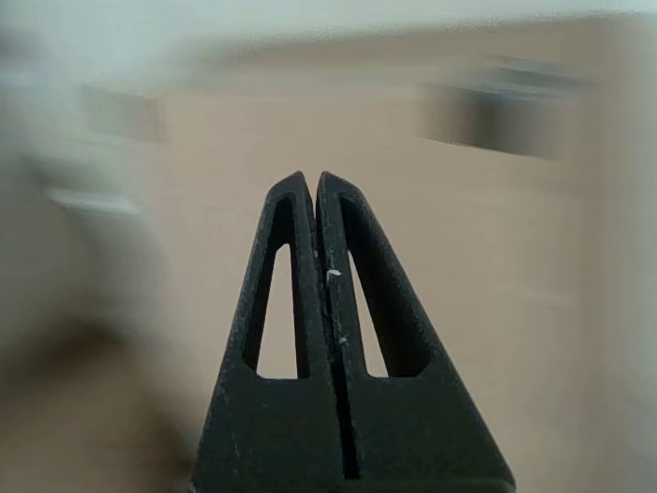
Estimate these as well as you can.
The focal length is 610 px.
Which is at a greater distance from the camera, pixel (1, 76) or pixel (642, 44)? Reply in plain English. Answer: The farther one is pixel (1, 76).
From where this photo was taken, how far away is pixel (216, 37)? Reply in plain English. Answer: About 498 millimetres.
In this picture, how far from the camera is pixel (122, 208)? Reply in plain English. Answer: The camera is 783 millimetres from pixel (122, 208).
